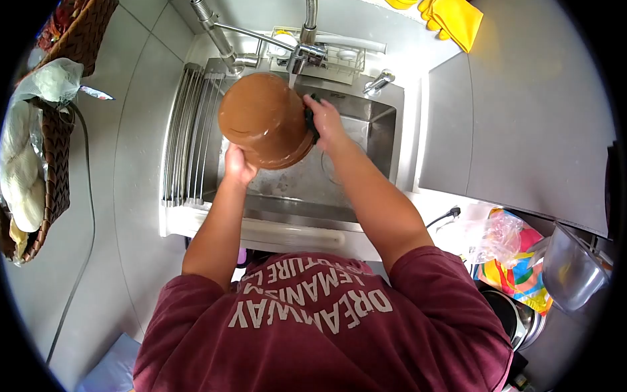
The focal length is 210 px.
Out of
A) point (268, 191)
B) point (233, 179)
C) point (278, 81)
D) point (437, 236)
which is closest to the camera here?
point (278, 81)

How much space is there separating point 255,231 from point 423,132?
21.02 inches

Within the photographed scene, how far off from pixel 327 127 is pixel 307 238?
0.999 ft

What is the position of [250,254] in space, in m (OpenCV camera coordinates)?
(-0.214, 0.201, 0.662)

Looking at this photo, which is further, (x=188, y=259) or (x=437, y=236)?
(x=437, y=236)

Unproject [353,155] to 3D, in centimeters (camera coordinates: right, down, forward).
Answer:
(7.0, -7.1, 34.9)

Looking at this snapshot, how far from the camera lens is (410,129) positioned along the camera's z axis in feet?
1.727

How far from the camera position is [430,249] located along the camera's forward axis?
251 mm

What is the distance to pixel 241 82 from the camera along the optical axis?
0.966 feet

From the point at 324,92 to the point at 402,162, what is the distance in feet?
1.271

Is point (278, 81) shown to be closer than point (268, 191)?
Yes

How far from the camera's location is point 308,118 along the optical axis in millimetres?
358

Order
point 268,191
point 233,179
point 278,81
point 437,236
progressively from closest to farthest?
point 278,81 < point 233,179 < point 437,236 < point 268,191

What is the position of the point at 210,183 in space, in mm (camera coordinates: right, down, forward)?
(-340, -40, 616)

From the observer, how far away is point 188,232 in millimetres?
471

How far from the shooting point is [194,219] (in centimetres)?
47.6

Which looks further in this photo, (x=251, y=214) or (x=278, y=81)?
(x=251, y=214)

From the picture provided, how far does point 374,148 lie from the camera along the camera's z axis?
0.689 m

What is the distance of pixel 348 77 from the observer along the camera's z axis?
1.553ft

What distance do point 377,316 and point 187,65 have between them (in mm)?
613

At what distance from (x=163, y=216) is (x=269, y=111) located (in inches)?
16.27

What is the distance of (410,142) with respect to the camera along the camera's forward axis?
528mm

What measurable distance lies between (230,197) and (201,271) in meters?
0.152
